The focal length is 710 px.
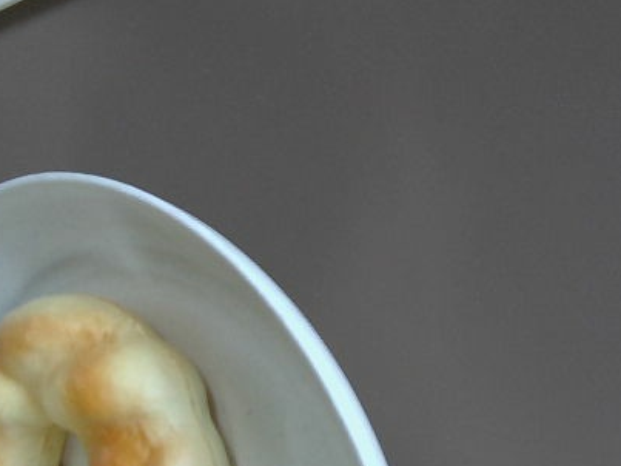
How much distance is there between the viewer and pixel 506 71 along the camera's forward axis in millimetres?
348

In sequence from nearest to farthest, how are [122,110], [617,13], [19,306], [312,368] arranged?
[312,368], [19,306], [617,13], [122,110]

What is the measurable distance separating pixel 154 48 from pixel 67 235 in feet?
0.867

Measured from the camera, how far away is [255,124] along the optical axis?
0.409m

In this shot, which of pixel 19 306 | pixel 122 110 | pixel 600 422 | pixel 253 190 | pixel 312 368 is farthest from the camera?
pixel 122 110

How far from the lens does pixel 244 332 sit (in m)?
0.174

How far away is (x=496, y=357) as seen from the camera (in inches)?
14.41

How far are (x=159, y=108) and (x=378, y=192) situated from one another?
0.147m

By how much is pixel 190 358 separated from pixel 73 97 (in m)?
0.320

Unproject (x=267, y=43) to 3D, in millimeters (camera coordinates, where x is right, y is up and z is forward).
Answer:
(-24, 105, 400)

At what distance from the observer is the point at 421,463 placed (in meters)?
0.390

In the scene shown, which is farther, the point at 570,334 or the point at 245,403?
the point at 570,334

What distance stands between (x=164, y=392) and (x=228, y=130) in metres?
0.255

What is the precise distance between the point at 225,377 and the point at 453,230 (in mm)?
212

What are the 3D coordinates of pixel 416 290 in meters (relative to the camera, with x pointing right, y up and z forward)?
(0.057, -0.031, 0.380)

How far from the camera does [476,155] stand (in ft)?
1.176

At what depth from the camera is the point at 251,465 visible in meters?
0.183

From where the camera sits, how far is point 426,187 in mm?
372

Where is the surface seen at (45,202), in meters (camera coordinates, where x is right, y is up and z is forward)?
(-0.069, 0.008, 0.190)

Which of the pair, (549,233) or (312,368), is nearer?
(312,368)

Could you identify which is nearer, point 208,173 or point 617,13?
point 617,13

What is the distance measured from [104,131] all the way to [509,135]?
0.250 m

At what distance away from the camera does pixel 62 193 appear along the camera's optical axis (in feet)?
0.613
